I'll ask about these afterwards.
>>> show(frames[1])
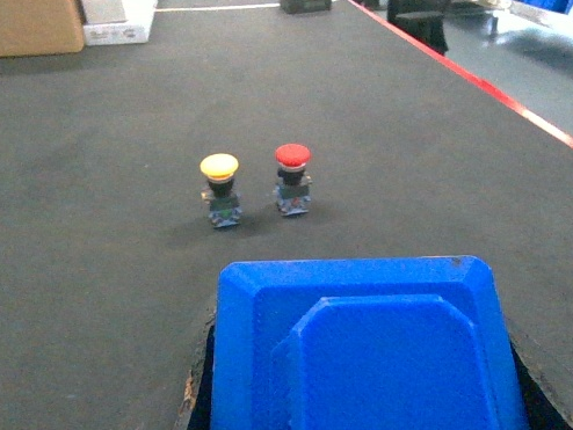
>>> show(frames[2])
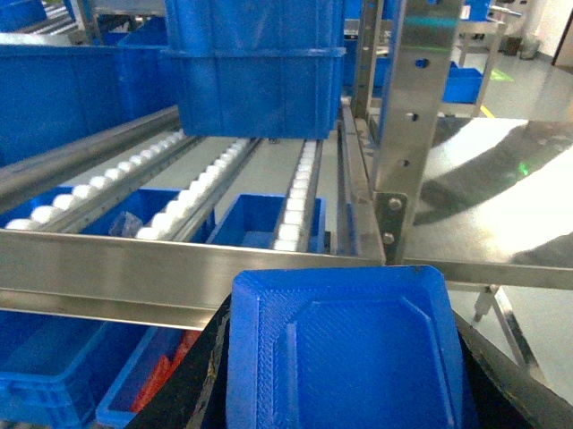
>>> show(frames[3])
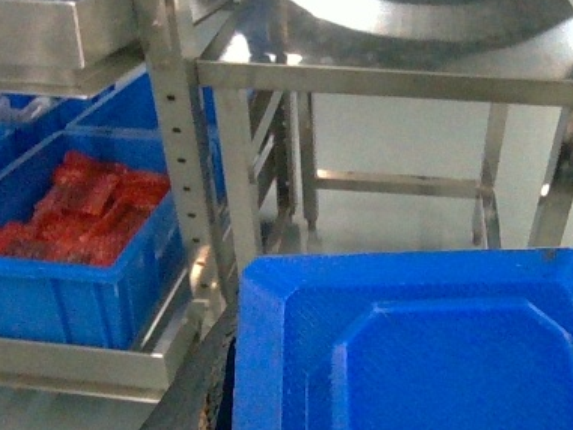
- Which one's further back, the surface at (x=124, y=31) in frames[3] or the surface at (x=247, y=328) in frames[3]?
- The surface at (x=124, y=31) in frames[3]
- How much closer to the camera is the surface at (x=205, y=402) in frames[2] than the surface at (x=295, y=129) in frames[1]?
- 67.1cm
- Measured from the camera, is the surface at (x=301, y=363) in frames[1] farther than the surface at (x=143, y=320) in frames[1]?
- No
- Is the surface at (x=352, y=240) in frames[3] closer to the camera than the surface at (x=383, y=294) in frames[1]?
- No
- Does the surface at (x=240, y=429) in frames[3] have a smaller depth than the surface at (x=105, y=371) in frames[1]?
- Yes
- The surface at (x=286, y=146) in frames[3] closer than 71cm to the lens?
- No
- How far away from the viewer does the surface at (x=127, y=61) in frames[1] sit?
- 98.9cm
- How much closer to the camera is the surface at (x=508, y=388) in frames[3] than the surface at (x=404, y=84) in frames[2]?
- 27.4cm
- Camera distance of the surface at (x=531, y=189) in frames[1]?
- 59.1cm
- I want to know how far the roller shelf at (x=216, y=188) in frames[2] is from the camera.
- 54.0cm
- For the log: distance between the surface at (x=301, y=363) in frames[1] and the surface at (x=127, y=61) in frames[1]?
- 104.4cm
